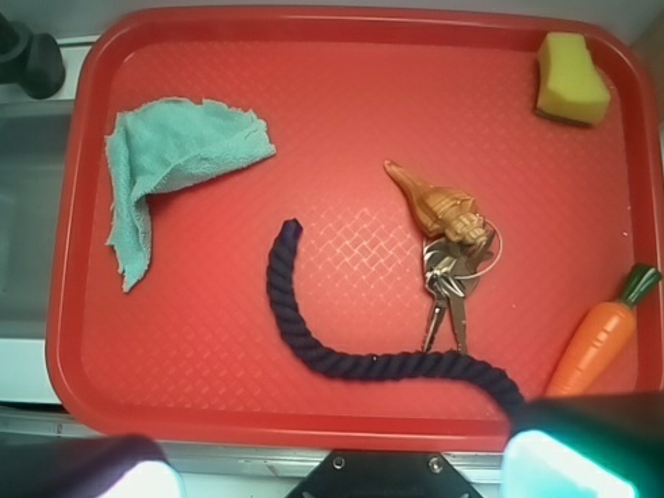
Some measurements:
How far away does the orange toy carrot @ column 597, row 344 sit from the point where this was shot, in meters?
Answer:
0.28
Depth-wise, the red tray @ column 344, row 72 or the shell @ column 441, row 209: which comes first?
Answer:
shell
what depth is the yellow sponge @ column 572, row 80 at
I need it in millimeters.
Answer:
289
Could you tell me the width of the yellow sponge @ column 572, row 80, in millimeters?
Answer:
42
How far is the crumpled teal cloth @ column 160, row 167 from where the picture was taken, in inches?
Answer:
12
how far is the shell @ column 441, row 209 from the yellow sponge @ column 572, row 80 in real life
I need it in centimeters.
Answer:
13
